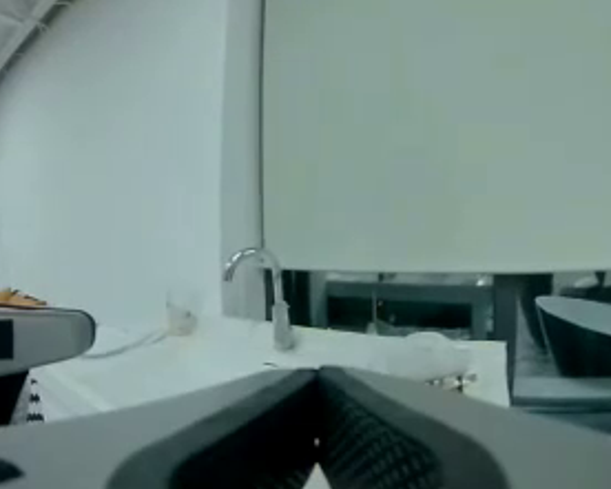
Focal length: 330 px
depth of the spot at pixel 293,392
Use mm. 103 mm
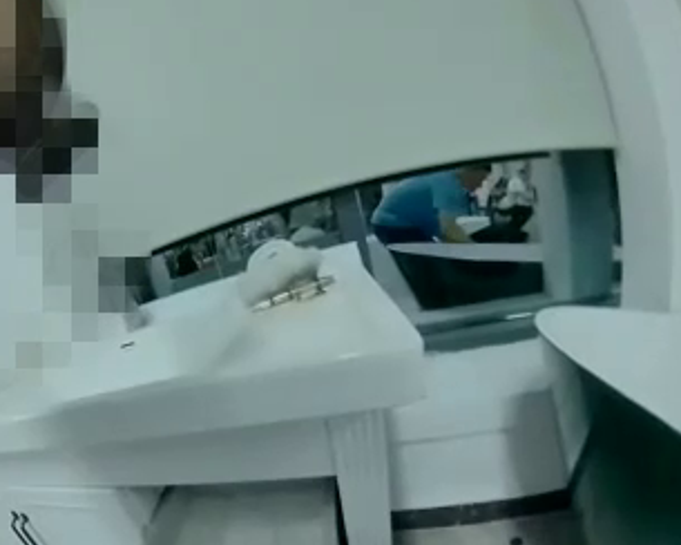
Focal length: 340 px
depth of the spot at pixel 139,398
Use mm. 238 mm
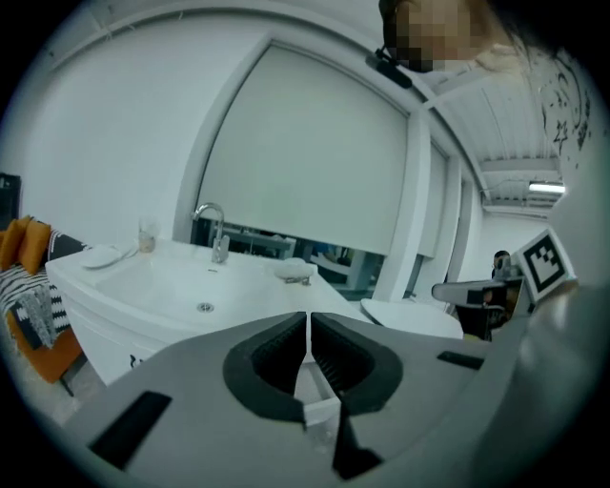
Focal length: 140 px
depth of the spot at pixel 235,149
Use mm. 720 mm
